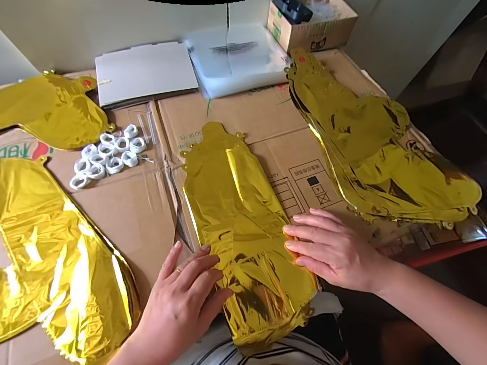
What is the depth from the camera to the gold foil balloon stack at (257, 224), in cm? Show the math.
Opposite edges: (210, 122), (283, 336)
Actual size across the line of sight ≈ 39.1 cm
Apparent size = √((283 − 210)² + (336 − 122)²) = 226 px
Focal length ≈ 210 px
Distance from the camera = focal length × actual size / apparent size = 210 × 39.1 / 226 = 36.3 cm
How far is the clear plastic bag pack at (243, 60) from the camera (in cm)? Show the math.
Opposite edges: (195, 76), (287, 54)
Actual size across the line of sight ≈ 22.9 cm
Apparent size = √((287 − 195)² + (76 − 54)²) = 95 px
Distance from the camera = focal length × actual size / apparent size = 210 × 22.9 / 95 = 50.6 cm
